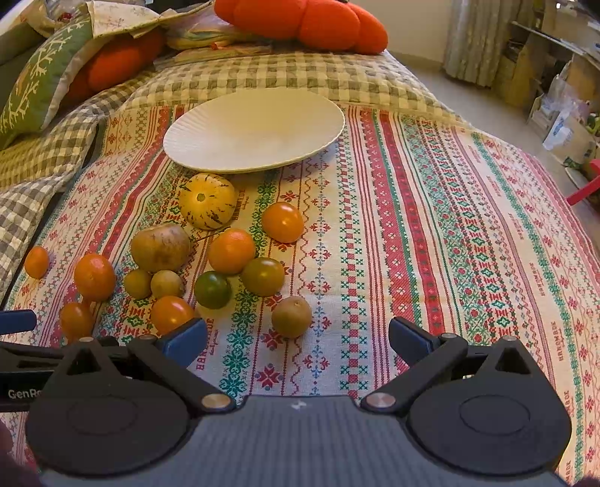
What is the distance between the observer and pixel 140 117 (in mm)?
355

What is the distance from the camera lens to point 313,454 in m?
0.041

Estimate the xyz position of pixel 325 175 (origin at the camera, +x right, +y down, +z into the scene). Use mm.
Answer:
(30, -85, 288)

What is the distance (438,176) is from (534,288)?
0.175 m

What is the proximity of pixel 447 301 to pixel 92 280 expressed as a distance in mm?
297

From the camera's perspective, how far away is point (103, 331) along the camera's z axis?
19.1 centimetres

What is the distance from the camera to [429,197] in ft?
0.905

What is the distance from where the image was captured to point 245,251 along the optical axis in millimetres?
205

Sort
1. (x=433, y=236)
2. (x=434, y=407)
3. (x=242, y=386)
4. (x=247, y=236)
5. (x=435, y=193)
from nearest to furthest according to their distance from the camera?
(x=434, y=407), (x=242, y=386), (x=247, y=236), (x=433, y=236), (x=435, y=193)

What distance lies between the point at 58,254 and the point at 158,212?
148 millimetres

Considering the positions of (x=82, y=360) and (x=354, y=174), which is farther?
(x=354, y=174)

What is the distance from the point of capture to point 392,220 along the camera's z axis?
0.260 meters

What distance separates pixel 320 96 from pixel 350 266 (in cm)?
24.4

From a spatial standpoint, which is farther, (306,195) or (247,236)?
(306,195)

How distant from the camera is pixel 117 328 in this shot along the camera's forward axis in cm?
19.3

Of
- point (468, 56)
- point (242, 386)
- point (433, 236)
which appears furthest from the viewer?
point (468, 56)

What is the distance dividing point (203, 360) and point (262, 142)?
0.848ft

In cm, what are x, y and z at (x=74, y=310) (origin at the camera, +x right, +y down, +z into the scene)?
(-18.9, 4.7, 17.7)

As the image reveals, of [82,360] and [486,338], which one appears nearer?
[82,360]

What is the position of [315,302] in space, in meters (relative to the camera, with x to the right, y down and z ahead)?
(0.013, 0.035, 0.206)

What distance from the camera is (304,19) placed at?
0.350 meters

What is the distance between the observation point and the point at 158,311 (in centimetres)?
17.9

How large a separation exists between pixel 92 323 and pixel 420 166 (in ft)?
1.283
